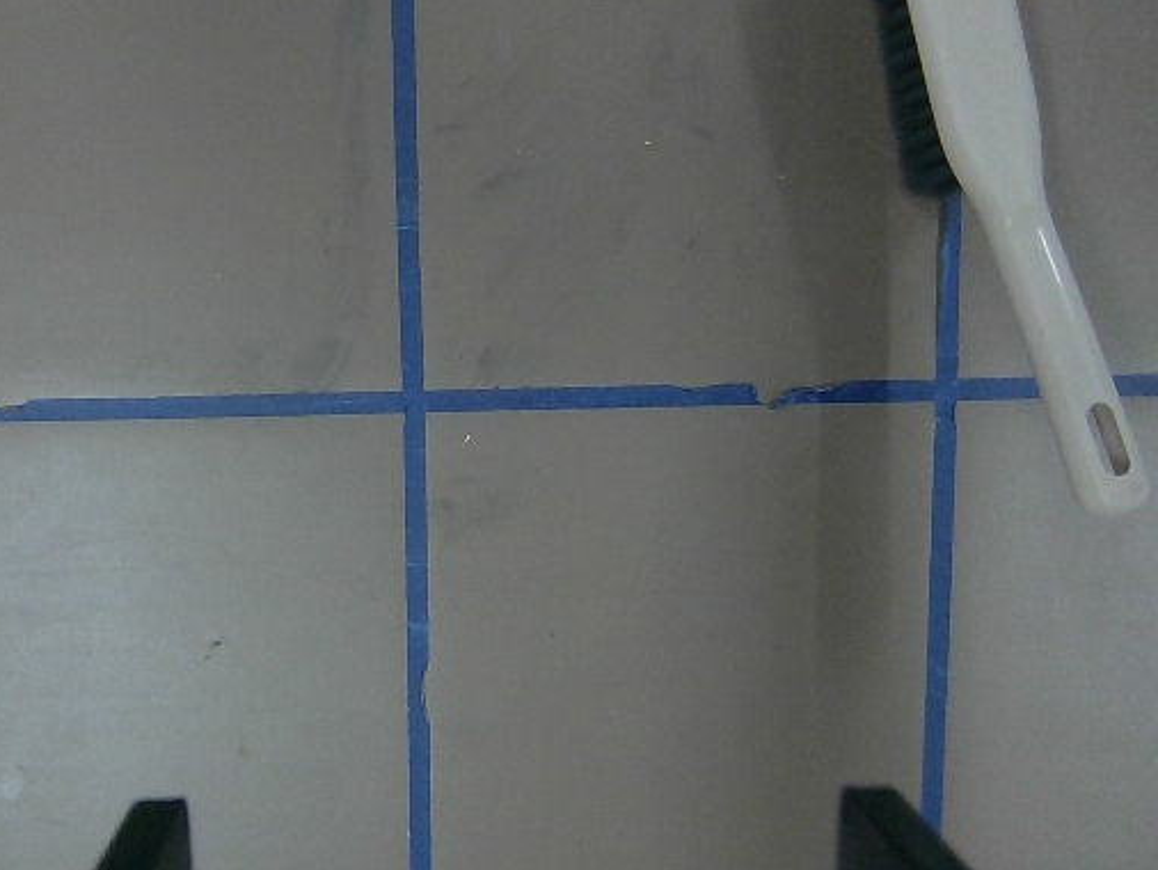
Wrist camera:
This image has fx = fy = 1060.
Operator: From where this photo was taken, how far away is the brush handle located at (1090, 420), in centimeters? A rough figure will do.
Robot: roughly 39 cm
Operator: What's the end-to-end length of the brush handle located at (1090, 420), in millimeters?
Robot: roughly 122 mm
